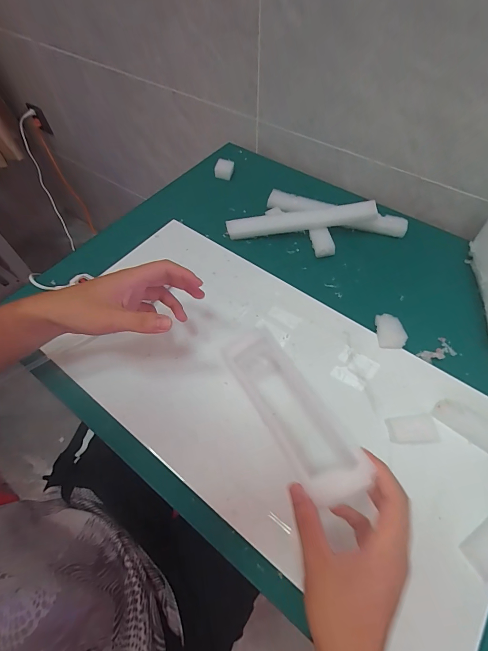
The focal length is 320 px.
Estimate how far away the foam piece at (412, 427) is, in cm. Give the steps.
Edge pixels: (388, 432), (436, 427)
Actual span ≈ 5.6 cm
Apparent span = √((436 − 388)² + (432 − 427)²) = 48 px
Depth = focal length × actual span / apparent span = 320 × 5.6 / 48 = 37.3 cm
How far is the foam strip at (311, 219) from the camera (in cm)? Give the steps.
Edge pixels: (227, 231), (377, 211)
Actual span ≈ 25.5 cm
Apparent span = √((377 − 227)² + (231 − 211)²) = 151 px
Depth = focal length × actual span / apparent span = 320 × 25.5 / 151 = 54.0 cm
